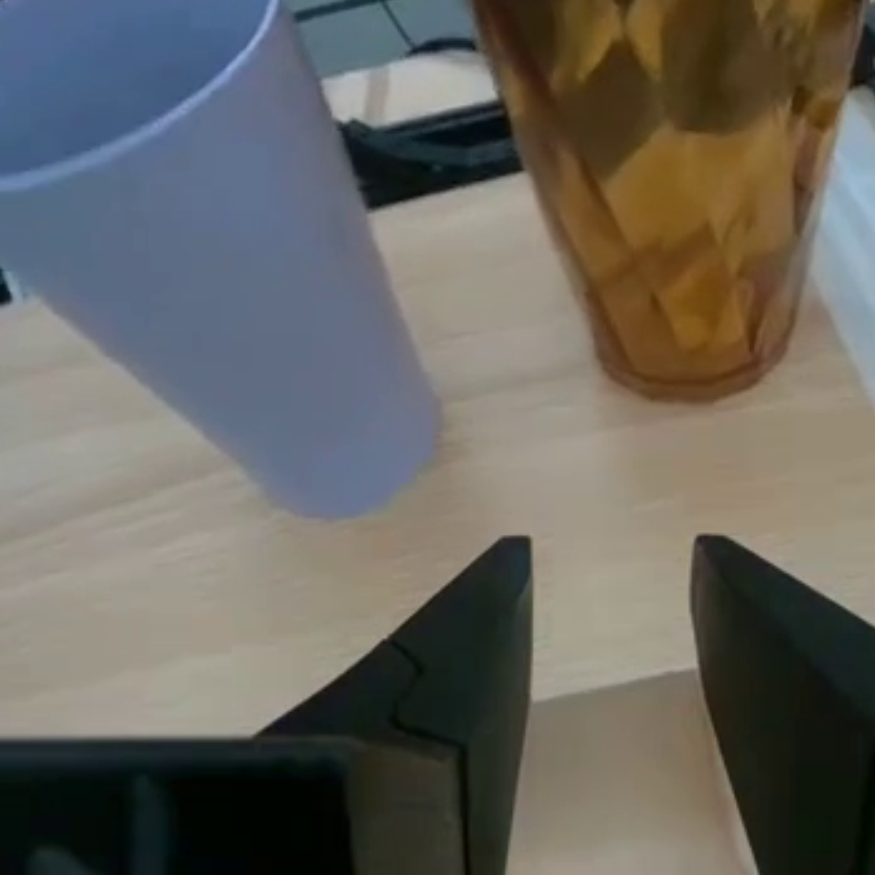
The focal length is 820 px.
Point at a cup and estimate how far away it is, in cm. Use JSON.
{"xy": [159, 86], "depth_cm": 18.2}
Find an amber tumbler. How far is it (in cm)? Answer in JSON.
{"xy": [672, 69], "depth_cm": 15.0}
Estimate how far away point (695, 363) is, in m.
0.23
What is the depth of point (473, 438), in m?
0.25
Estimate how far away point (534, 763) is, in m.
0.33
